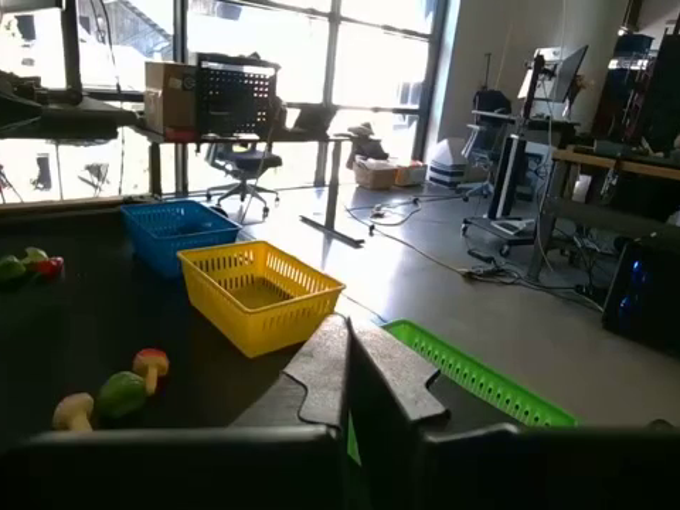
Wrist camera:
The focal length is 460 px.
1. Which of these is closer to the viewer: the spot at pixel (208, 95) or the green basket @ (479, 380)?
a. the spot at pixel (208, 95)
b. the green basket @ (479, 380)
b.
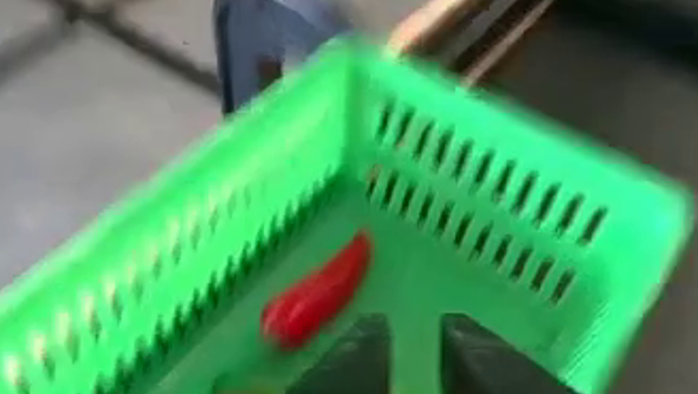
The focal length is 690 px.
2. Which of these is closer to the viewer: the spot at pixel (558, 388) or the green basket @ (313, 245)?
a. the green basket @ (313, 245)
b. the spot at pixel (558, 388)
b.
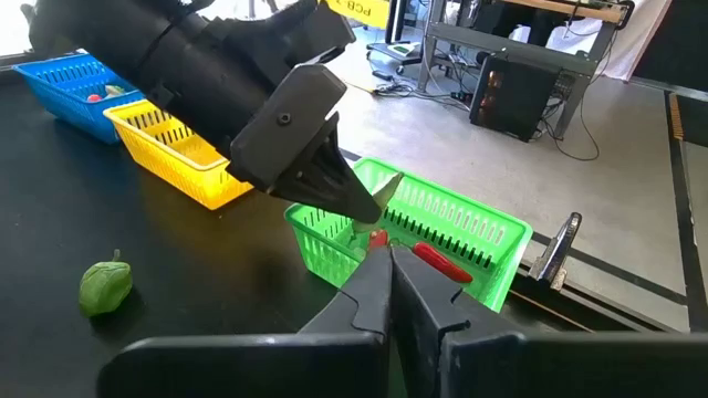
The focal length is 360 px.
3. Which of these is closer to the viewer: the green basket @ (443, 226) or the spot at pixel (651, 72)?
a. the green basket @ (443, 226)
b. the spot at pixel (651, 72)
a.
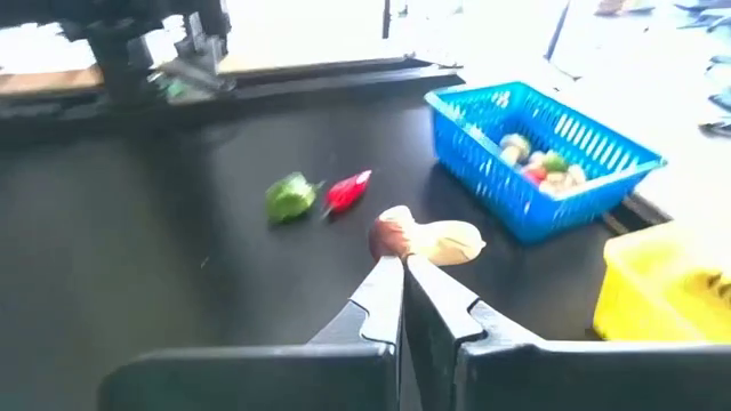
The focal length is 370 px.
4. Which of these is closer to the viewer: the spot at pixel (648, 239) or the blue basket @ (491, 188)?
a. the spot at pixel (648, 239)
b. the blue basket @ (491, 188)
a.
